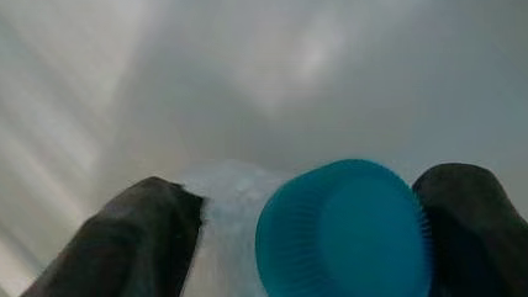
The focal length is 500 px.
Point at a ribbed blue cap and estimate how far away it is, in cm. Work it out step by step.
Position in the image: (343, 234)
Endpoints: (255, 247), (429, 247)
Size in the image = 429 - 255 = 174 px
Physical size ≈ 2.8 cm
Distance from the camera = focal length × physical size / size in the image = 500 × 2.8 / 174 = 8.0 cm
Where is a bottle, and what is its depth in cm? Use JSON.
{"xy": [321, 252], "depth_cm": 7.7}
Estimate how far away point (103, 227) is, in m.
0.072
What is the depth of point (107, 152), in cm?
21.3
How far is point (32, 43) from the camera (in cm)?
20.5
